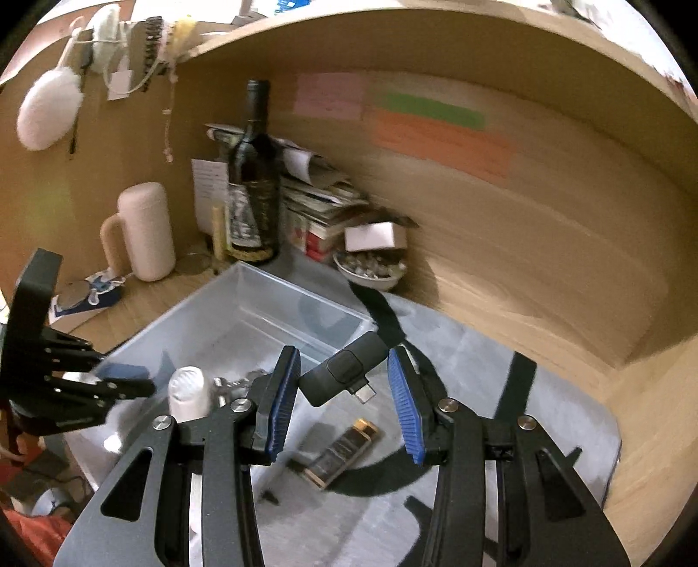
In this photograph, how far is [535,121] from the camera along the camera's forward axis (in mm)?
221

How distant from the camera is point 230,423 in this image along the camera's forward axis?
6.8 centimetres

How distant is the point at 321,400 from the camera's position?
4.56 inches

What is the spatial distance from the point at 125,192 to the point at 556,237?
24.14 inches

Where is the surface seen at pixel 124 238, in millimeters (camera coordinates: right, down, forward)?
(-337, -79, 309)

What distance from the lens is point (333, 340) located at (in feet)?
0.906

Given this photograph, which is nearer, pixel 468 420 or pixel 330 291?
pixel 468 420

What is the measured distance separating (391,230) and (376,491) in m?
0.304

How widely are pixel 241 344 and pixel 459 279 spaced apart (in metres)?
0.320

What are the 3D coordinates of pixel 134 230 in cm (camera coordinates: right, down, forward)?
(-30.7, -8.7, 30.3)

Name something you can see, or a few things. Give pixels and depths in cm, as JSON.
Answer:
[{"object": "wooden wall", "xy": [523, 261], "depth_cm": 31.4}, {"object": "black USB-C dongle", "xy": [345, 376], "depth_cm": 11.9}]

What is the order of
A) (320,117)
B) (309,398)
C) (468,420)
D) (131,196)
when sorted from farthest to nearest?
(320,117) → (131,196) → (309,398) → (468,420)

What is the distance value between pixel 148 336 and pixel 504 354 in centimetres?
41.5

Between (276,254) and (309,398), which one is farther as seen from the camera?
(276,254)

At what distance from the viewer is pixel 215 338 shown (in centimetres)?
28.5

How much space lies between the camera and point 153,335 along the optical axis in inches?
7.80

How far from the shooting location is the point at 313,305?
26.3 centimetres

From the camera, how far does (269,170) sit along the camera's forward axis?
11.90 inches
